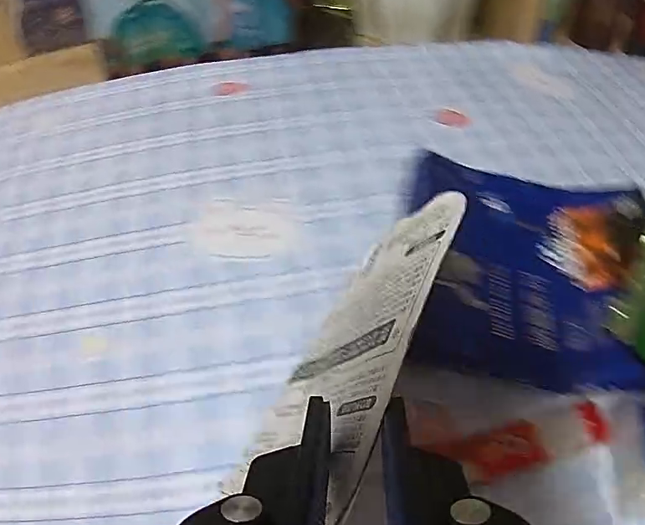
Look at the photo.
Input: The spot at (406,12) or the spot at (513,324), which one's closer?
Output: the spot at (513,324)
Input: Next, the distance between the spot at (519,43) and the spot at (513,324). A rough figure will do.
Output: 398 millimeters
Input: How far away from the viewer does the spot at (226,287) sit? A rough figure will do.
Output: 269 millimeters
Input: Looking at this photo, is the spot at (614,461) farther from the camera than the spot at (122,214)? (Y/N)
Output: N
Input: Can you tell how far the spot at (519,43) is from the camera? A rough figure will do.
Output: 495 millimeters
